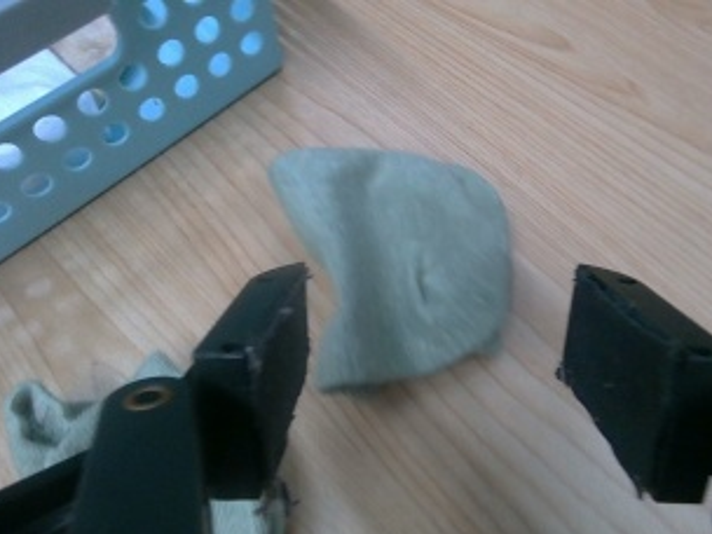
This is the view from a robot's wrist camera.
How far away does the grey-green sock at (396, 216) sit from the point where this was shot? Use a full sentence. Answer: From where the picture was taken, the grey-green sock at (396, 216) is about 16.6 cm away.
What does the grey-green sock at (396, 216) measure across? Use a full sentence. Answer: The breadth of the grey-green sock at (396, 216) is about 5.7 cm.
